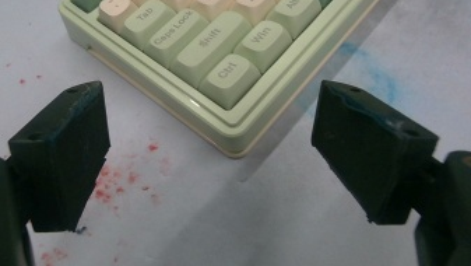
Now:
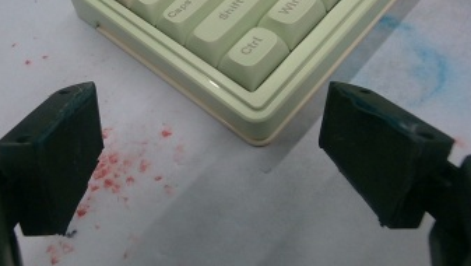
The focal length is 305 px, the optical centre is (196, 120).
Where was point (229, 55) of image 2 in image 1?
[208, 78]
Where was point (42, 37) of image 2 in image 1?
[36, 57]
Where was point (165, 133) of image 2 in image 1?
[152, 147]
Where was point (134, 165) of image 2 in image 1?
[124, 177]
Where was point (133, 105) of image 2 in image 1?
[122, 122]
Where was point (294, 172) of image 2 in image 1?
[266, 181]
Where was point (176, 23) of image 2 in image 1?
[162, 49]
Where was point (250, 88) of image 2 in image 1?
[227, 108]
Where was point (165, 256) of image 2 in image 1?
[152, 259]
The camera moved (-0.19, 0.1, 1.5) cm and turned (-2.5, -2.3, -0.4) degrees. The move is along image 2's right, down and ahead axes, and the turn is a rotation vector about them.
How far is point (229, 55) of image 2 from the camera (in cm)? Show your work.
Match in image 1: (208, 78)
Lens distortion: small
Without the rotation = (208, 78) rotated by (2.5, 2.3, 0.4) degrees = (221, 64)
Disparity in y = 64 - 55 = 9 px, too small to triangulate
Depth ≈ 11.4 cm
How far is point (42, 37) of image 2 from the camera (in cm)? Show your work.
Match in image 1: (36, 57)
Lens distortion: small
Without the rotation = (36, 57) rotated by (2.5, 2.3, 0.4) degrees = (50, 43)
Disparity in x = 50 - 42 = 8 px, too small to triangulate
Depth ≈ 19.5 cm
